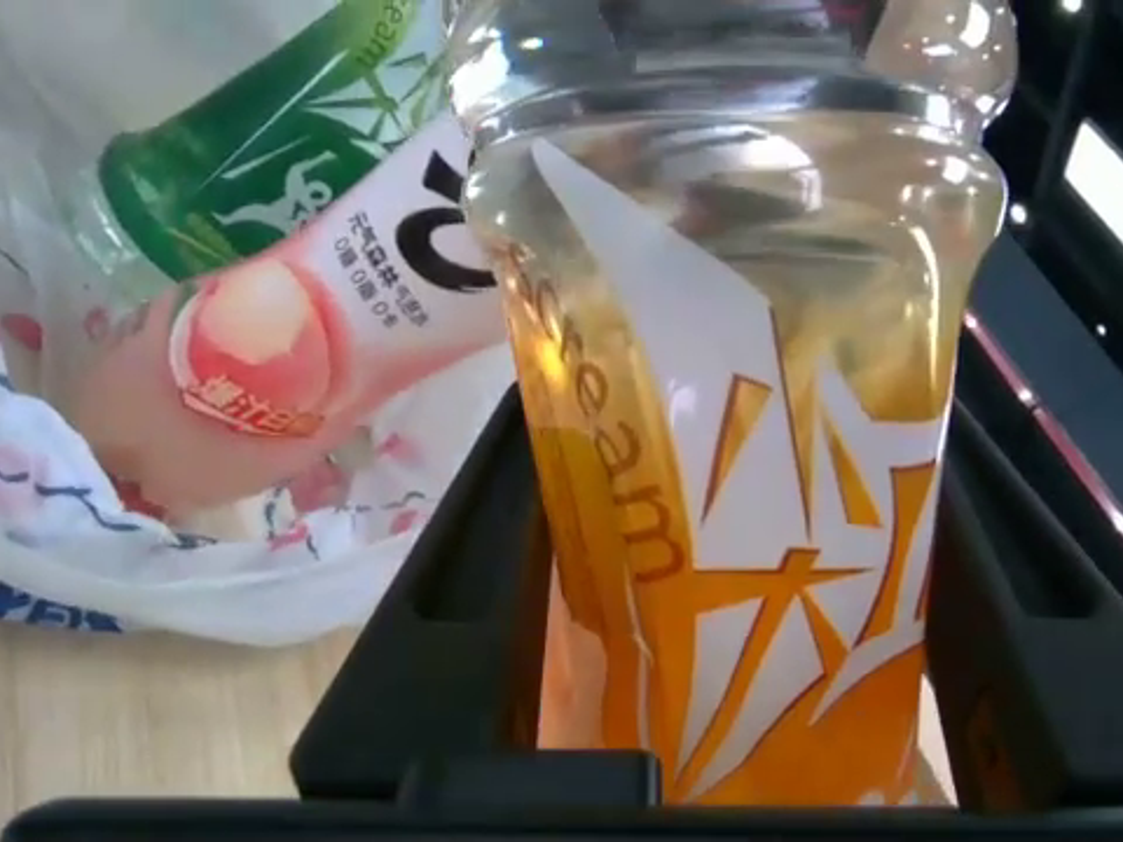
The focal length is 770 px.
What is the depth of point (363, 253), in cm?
20.8
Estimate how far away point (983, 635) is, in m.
0.08
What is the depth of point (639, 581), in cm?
8.3
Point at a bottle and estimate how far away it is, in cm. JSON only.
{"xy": [235, 382], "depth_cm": 21.8}
